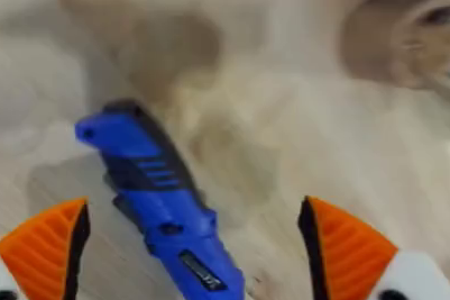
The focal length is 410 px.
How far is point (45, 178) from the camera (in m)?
0.281
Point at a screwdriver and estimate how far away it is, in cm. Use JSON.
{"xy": [162, 235], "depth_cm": 28.3}
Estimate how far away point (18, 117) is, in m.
0.261
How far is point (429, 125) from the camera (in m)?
0.370
